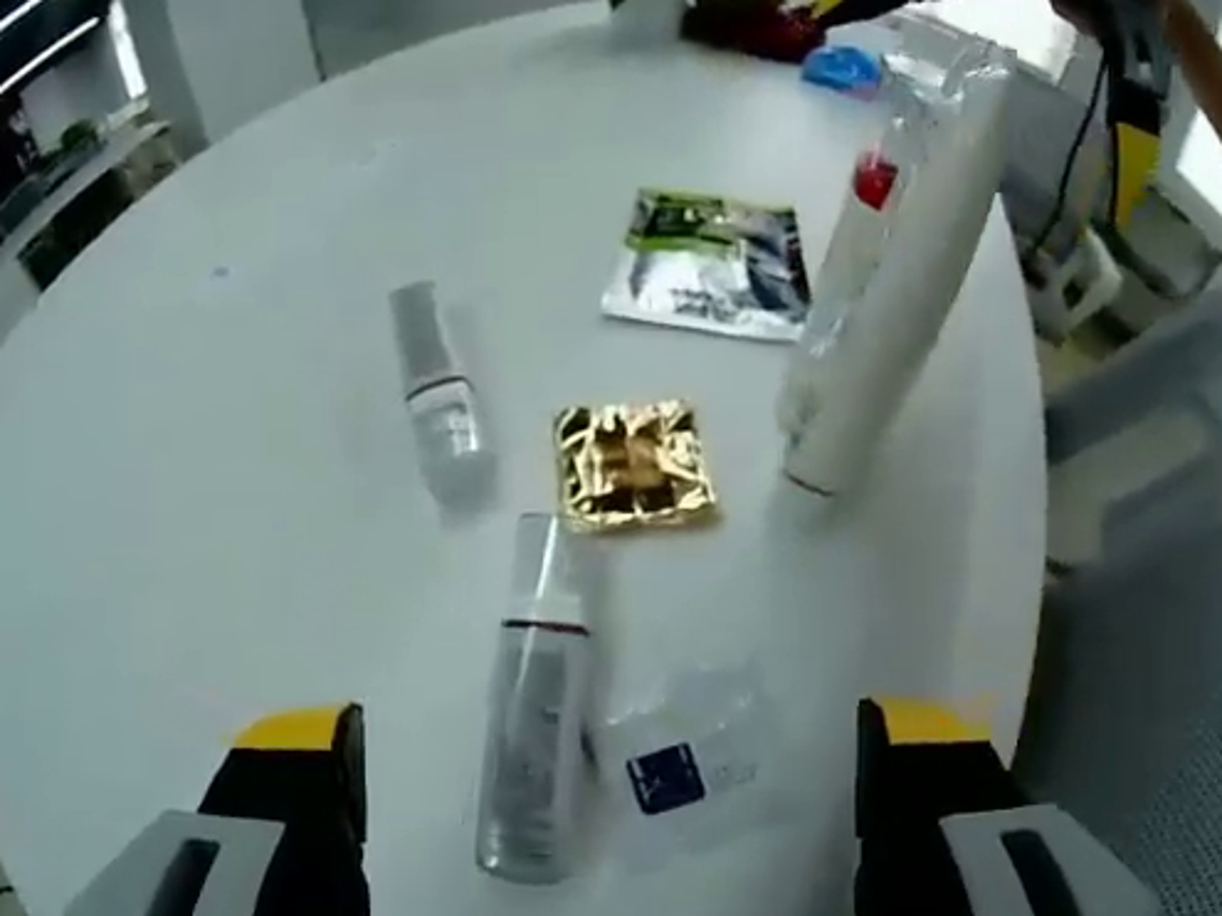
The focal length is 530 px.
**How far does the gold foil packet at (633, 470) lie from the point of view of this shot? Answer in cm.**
21.6 centimetres

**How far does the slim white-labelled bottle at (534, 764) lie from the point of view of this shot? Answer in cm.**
13.7 centimetres

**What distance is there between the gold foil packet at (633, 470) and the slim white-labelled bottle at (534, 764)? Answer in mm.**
123 millimetres

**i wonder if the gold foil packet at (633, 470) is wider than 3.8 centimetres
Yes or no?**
Yes

